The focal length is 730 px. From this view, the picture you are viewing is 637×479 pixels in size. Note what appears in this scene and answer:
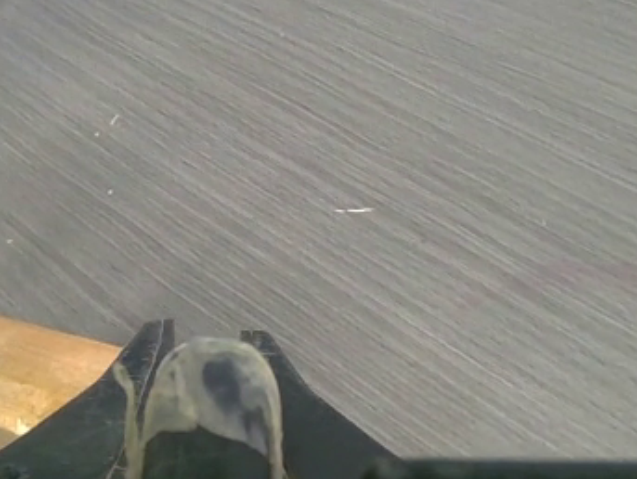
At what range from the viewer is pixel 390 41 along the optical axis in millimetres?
555

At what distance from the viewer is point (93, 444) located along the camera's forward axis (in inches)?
3.24

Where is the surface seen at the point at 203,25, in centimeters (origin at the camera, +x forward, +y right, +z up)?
(57.0, -9.1, 16.9)

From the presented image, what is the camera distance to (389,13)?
57.4 centimetres

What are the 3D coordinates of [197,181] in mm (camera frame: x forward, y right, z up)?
(478, -81, 39)

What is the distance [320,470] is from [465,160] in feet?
1.40

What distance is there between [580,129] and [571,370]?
17.7cm

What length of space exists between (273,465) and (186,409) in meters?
0.01

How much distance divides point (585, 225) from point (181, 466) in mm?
417

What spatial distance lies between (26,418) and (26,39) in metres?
0.39

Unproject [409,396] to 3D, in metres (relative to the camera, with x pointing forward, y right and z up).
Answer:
(0.392, 0.047, -0.083)

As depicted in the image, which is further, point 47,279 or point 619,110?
point 619,110

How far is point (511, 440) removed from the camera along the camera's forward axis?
0.38 metres

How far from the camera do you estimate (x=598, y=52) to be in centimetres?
54.5

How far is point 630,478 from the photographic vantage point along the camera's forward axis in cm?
3.6

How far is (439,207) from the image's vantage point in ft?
1.53

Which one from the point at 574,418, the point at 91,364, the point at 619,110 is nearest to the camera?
the point at 91,364

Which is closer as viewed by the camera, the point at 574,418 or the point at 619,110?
the point at 574,418

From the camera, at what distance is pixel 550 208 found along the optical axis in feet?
1.53

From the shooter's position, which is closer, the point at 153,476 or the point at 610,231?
the point at 153,476

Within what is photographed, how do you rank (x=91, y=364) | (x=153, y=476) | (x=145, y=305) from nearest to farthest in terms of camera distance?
(x=153, y=476) → (x=91, y=364) → (x=145, y=305)

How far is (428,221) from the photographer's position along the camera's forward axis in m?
0.46
